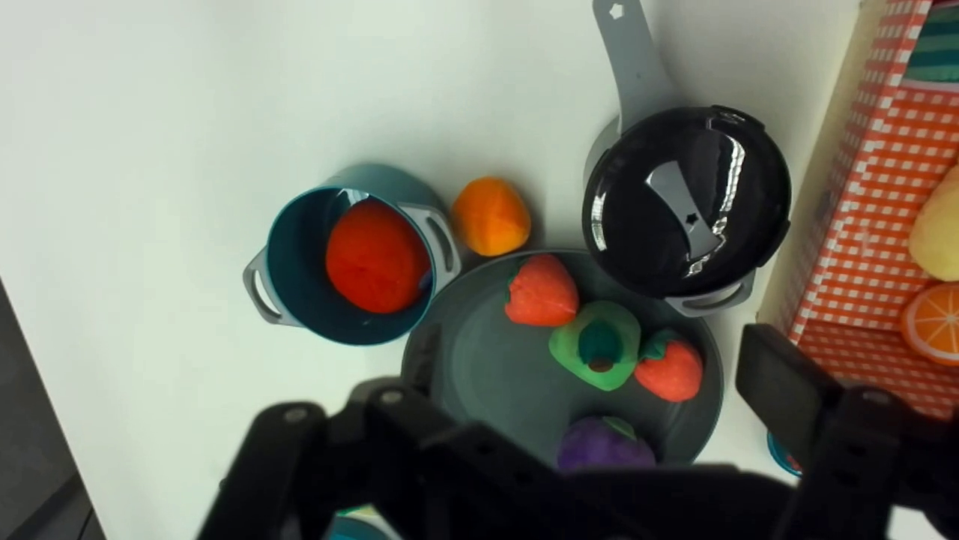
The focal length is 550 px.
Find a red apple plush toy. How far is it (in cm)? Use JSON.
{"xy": [667, 372], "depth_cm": 39.5}
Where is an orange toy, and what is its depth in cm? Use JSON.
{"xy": [491, 214], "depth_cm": 37.4}
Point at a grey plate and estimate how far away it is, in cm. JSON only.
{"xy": [477, 358], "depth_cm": 46.8}
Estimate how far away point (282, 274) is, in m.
0.378
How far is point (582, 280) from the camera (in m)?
0.421
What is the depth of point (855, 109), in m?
0.303
